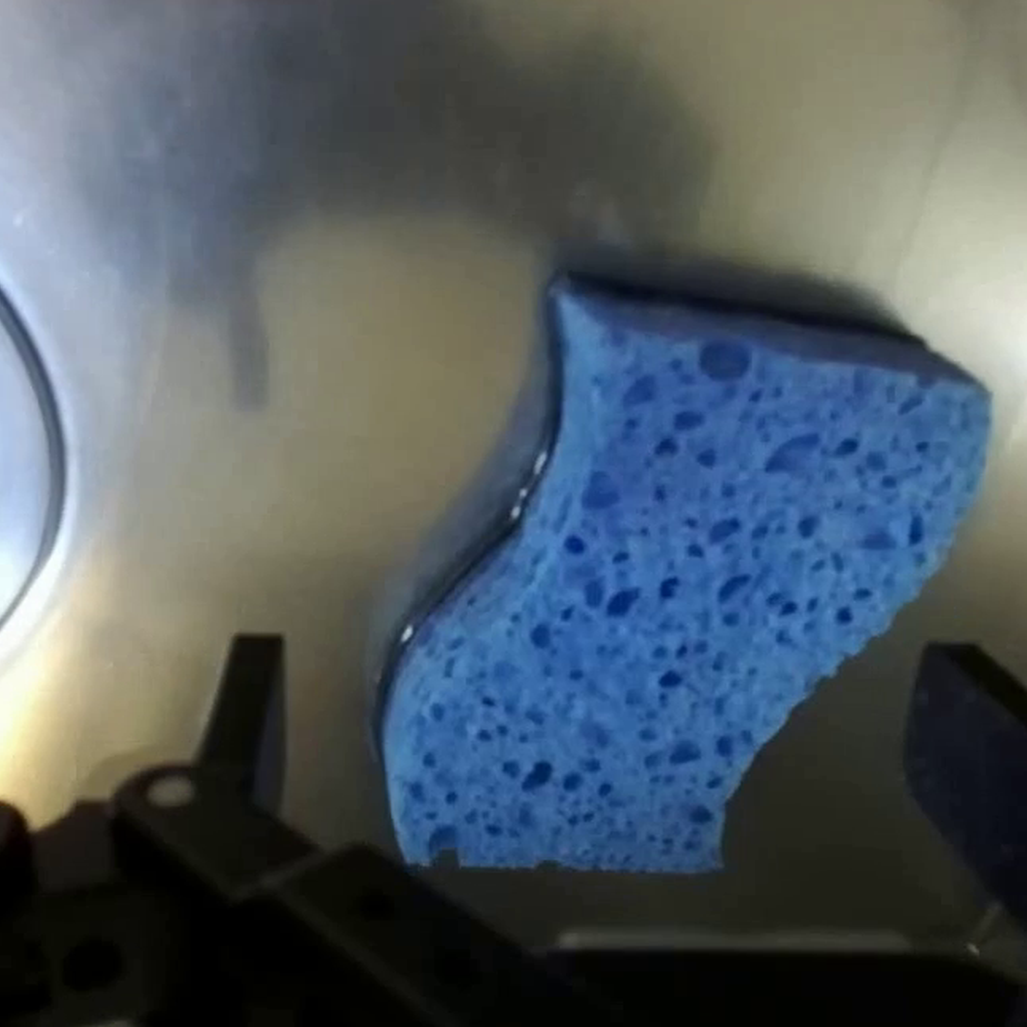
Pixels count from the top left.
Q1. Looking at the picture, what's the actual width of the blue sponge?
A1. 2.7 inches

Q2. How far does the blue sponge extend at its longest?
A2. 4.4 inches

Q3. Looking at this photo, what's the depth of the blue sponge?
A3. 7.4 inches

